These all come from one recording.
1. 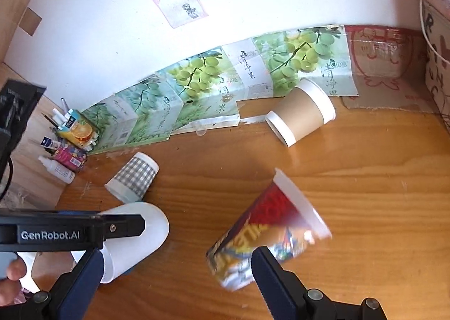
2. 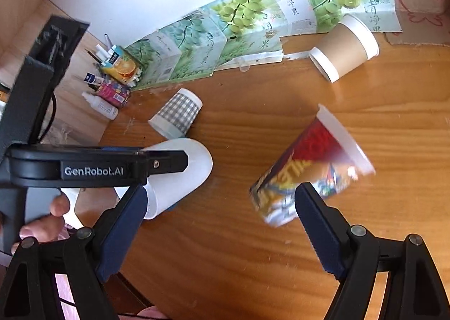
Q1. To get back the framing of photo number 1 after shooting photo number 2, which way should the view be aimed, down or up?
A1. up

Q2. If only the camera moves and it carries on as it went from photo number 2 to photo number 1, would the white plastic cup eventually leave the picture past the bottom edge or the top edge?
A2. the bottom edge

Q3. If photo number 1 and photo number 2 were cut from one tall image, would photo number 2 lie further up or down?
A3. down

